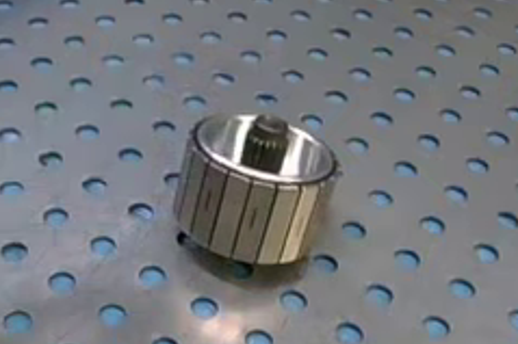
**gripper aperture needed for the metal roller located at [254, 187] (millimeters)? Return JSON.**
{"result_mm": 34}

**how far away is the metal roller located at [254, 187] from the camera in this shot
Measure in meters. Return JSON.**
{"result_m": 0.191}

